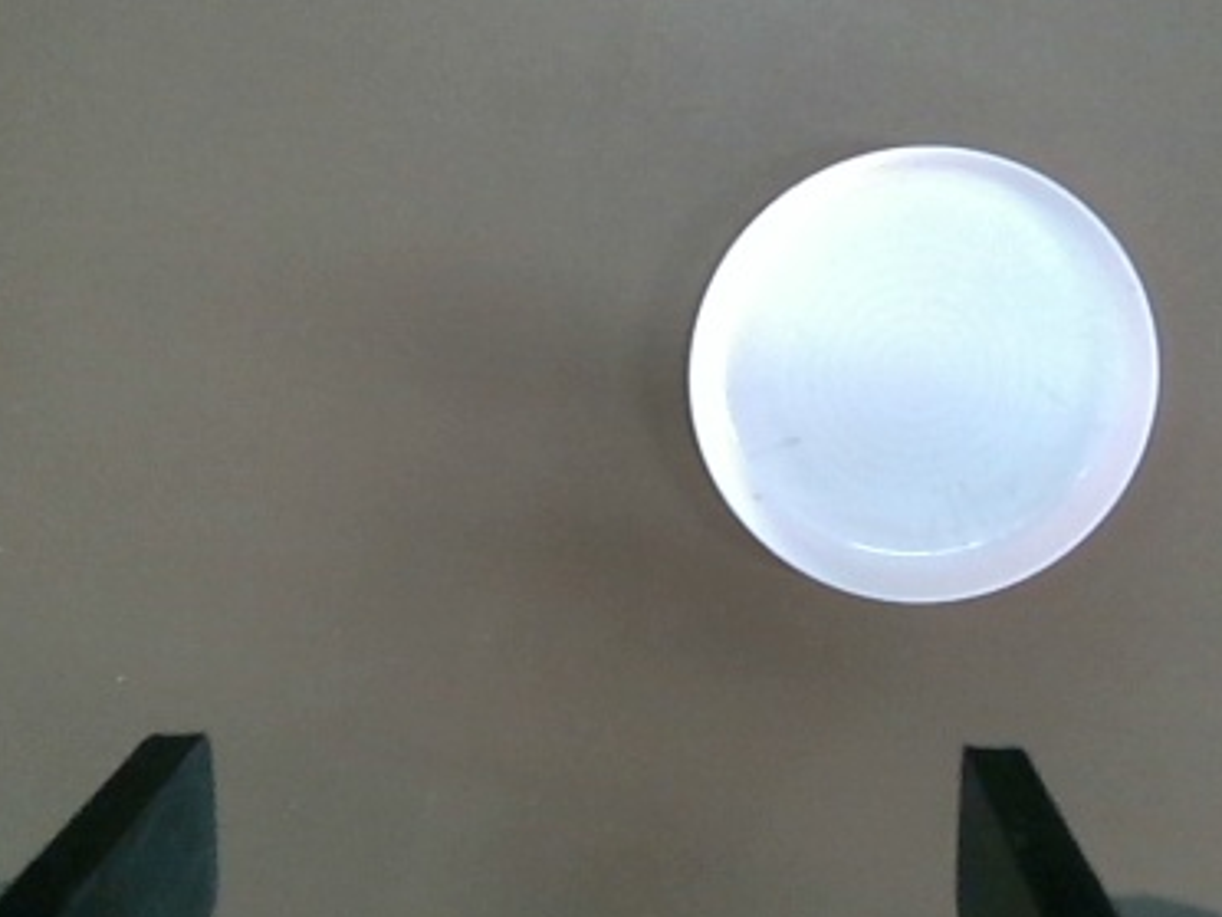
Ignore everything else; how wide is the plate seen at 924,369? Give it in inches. 7.4
